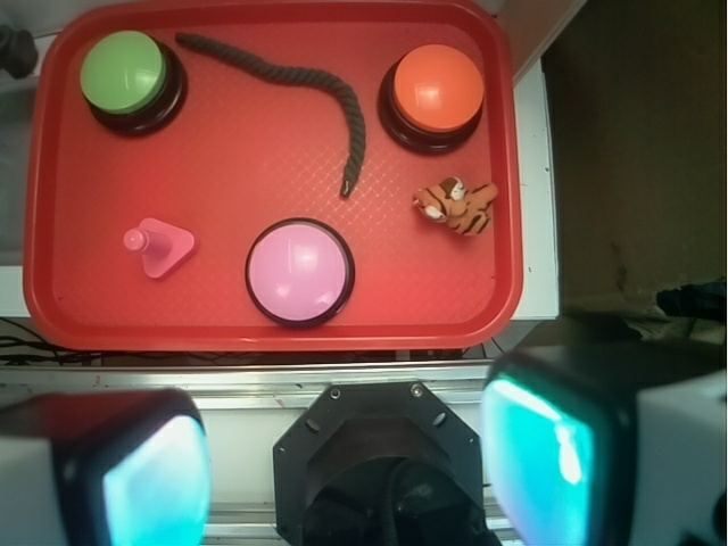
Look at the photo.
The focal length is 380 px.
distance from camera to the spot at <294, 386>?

Approximately 0.288m

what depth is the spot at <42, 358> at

Approximately 0.287m

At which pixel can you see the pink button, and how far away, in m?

<300, 271>, 0.267m

